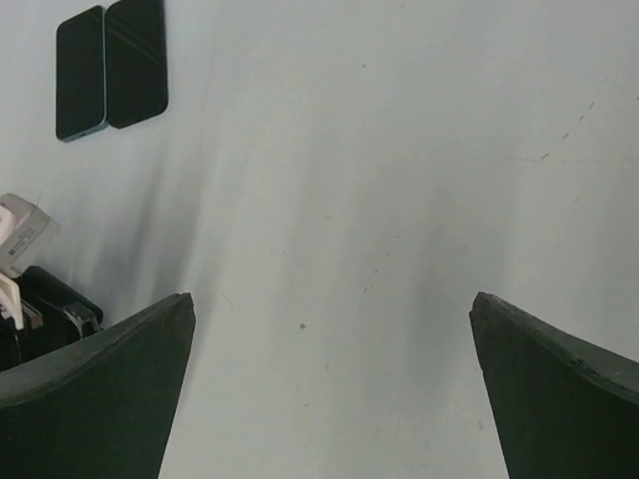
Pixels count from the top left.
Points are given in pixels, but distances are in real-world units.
1. I'd like to know the distance between the spot at (445,146) and the spot at (360,448). Round it.
approx. 23cm
2. Do you think the spot at (508,144) or the spot at (306,199) is closer to the camera?
the spot at (508,144)
3. Depth to the spot at (425,88), please. Round it.
approx. 38cm
